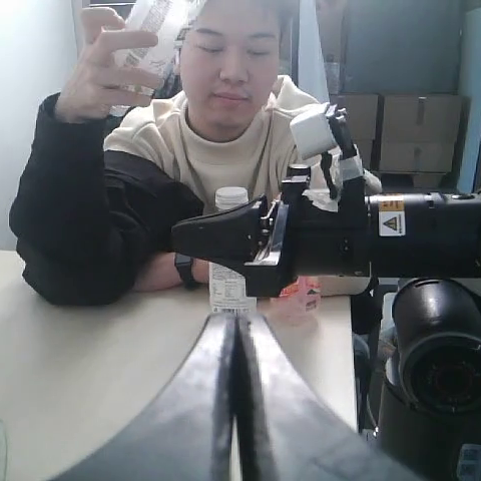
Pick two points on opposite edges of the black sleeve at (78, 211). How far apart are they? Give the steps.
Physical size ≈ 23.7 cm
Opposite edges: (25, 279), (125, 153)
Size in pixels = √((125 − 25)² + (279 − 153)²) = 161 px
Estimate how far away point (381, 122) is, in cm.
297.6
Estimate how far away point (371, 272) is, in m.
0.319
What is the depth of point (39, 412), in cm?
49.7
